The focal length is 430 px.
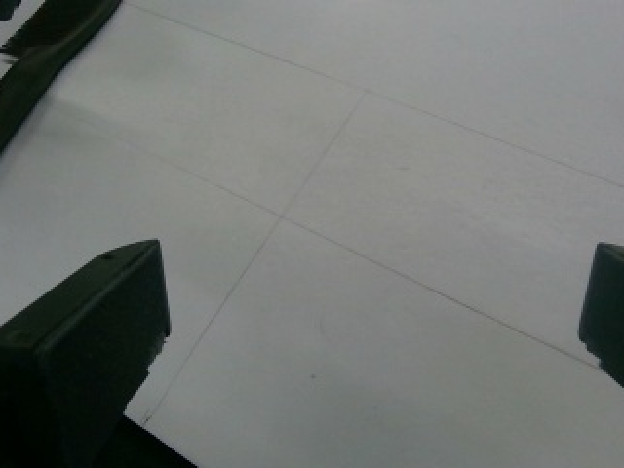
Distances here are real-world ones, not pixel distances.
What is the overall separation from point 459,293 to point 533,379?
0.148 ft

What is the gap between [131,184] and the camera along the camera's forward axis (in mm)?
229

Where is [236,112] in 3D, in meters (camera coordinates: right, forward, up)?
(-0.042, 0.244, 0.070)

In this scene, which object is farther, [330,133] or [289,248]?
[330,133]

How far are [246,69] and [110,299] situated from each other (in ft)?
0.709

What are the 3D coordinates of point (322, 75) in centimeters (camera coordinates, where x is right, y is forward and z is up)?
(0.7, 25.1, 9.4)

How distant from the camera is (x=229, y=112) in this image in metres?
0.245

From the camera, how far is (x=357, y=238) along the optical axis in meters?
0.203

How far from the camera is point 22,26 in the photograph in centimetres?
28.8

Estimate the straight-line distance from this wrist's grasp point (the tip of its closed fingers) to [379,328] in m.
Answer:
0.081

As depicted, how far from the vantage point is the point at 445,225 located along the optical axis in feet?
0.664

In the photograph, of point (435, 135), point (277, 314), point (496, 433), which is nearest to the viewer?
point (496, 433)

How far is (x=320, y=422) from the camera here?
0.170m

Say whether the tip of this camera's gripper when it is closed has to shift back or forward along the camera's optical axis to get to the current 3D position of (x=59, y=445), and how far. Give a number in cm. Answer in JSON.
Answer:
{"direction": "back", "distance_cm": 5.2}

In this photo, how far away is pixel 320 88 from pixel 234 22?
8.3 centimetres

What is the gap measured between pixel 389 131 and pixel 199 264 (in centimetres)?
12.1

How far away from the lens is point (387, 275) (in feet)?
0.637

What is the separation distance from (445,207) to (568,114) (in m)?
0.093

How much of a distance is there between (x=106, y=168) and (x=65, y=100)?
6.3 cm

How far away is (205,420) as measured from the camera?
175mm

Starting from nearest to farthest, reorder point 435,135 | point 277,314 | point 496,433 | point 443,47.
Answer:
1. point 496,433
2. point 277,314
3. point 435,135
4. point 443,47

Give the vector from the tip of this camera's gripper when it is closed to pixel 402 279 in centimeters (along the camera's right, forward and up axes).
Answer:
(2.7, 8.1, -1.5)

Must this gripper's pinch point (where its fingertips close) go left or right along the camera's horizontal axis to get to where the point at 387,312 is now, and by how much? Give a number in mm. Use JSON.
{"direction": "right", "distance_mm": 19}

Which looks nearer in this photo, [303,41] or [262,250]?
[262,250]

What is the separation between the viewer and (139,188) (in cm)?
22.7

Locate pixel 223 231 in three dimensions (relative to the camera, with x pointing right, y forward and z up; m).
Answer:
(-0.043, 0.212, 0.002)
